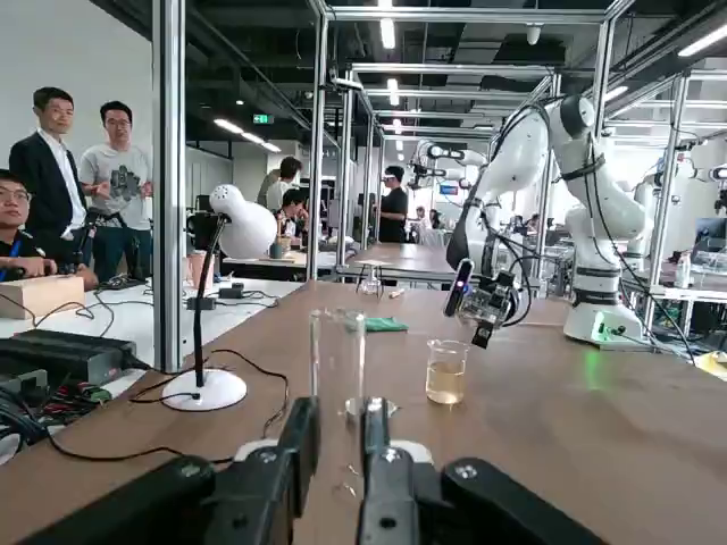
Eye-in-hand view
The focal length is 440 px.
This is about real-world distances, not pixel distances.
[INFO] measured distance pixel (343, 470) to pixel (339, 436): 1.3 centimetres.
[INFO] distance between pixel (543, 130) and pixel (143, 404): 99.0 centimetres.
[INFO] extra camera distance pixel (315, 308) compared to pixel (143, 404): 78.0 centimetres.
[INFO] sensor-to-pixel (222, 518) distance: 8.0 centimetres.
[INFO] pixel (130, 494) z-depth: 9.4 centimetres.
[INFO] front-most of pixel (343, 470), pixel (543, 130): Pixel (343, 470).
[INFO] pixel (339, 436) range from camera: 14.5 centimetres.
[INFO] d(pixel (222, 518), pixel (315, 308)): 141.9 centimetres.
